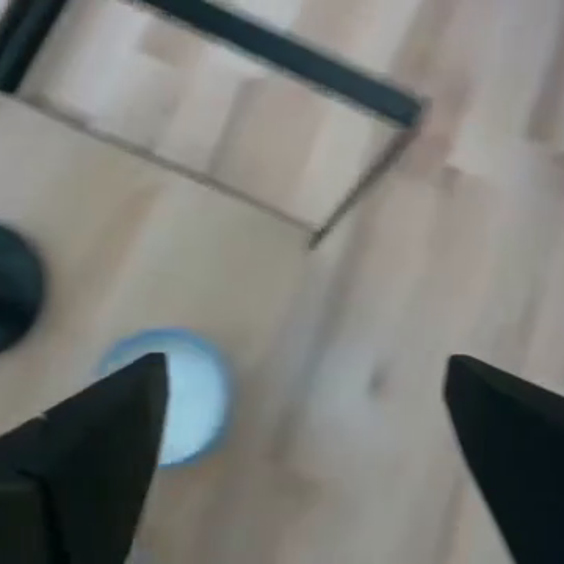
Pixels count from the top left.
Is the low blue-rimmed tealight positioned less than 6.4 centimeters from the arm's fingertips? (yes/no) -> no
